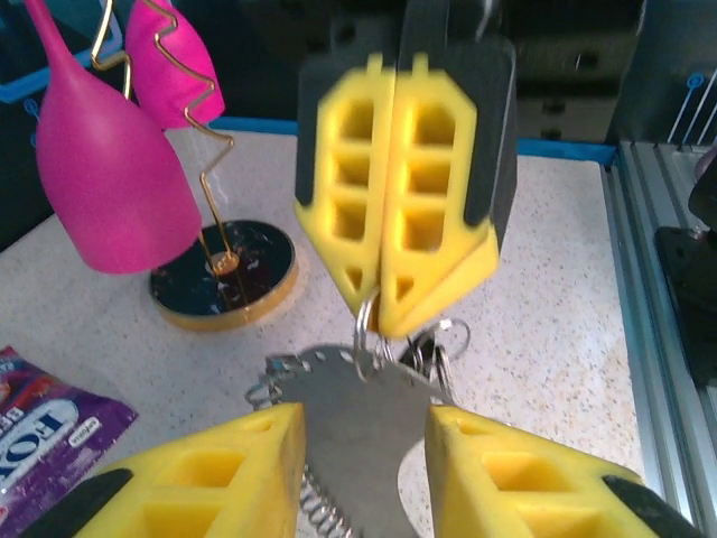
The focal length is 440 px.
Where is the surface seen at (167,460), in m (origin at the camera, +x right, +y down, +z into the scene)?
(-0.030, 0.030, 0.068)

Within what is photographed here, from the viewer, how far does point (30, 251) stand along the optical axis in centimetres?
53.6

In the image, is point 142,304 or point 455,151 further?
point 142,304

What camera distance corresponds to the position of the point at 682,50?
539 millimetres

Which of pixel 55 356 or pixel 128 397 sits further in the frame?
pixel 55 356

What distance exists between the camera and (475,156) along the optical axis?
94mm

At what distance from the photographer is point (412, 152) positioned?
99 millimetres

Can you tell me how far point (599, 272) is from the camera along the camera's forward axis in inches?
17.32

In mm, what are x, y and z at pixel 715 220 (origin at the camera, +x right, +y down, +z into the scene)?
(280, -38, 339)

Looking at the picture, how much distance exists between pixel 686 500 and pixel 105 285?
1.805ft

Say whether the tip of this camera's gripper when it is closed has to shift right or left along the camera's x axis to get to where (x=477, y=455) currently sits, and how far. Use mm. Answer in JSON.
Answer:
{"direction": "right", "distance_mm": 18}

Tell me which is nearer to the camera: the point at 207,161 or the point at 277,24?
the point at 277,24

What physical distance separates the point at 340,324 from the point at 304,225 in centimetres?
30.9

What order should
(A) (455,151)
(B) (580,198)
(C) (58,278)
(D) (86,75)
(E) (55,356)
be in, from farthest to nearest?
(B) (580,198), (C) (58,278), (E) (55,356), (D) (86,75), (A) (455,151)

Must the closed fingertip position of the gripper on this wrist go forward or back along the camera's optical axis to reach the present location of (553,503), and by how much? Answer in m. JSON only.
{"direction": "back", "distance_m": 0.035}

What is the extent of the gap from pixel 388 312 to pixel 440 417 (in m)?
0.031

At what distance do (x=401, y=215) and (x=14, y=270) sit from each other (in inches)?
22.99

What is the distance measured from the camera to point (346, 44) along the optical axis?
11.1 centimetres

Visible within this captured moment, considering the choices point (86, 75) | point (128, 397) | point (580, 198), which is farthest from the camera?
point (580, 198)

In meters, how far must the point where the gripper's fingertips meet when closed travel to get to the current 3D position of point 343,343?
0.311

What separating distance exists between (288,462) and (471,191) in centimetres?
6.6

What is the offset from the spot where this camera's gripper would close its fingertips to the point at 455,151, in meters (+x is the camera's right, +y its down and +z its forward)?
(0.020, -0.060, 0.003)

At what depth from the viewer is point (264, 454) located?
0.070 meters

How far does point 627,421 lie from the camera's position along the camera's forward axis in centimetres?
32.5

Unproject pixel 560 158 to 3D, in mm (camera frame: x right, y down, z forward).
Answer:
(291, -158, 624)

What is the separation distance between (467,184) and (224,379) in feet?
1.107

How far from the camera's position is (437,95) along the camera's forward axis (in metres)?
0.096
